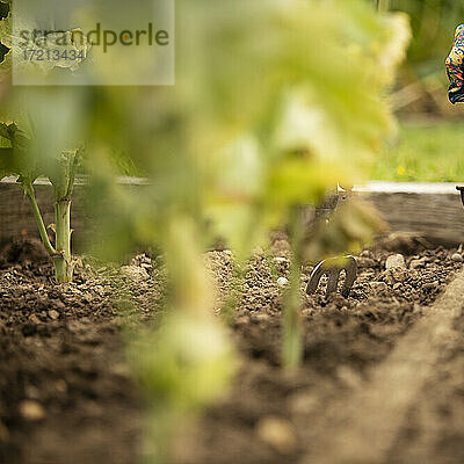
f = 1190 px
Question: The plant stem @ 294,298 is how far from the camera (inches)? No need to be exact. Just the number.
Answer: 41

